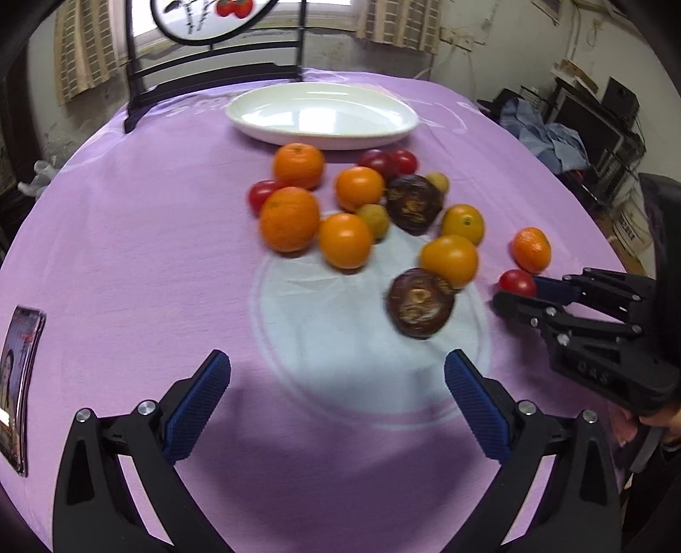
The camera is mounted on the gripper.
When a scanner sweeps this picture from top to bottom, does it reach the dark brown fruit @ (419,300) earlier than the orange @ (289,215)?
No
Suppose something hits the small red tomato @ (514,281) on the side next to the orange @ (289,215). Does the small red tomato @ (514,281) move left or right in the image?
Right
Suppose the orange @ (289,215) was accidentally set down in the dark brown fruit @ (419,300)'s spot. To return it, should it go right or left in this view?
Left
